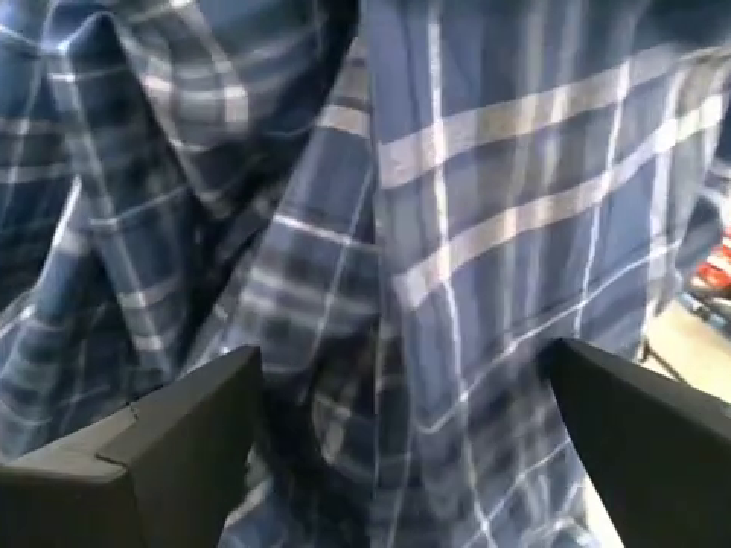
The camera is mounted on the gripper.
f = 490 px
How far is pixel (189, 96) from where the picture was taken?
I'd say 92 mm.
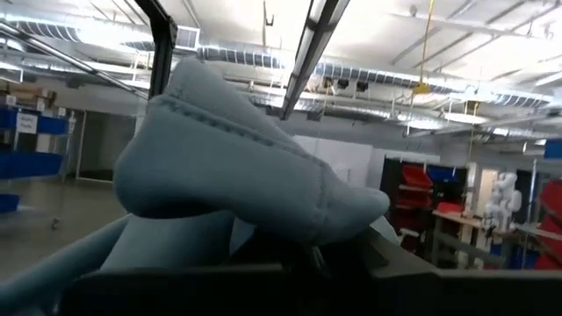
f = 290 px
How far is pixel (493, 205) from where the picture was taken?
I'd say 2909 mm.
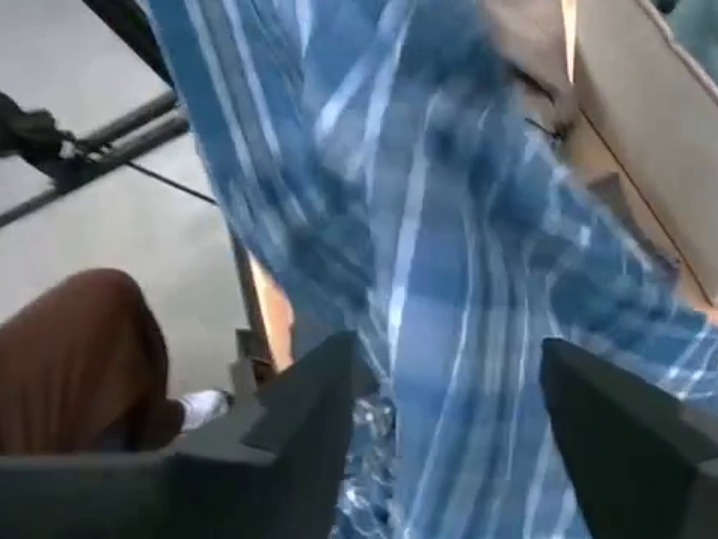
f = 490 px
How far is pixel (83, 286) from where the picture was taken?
I'd say 969 mm.
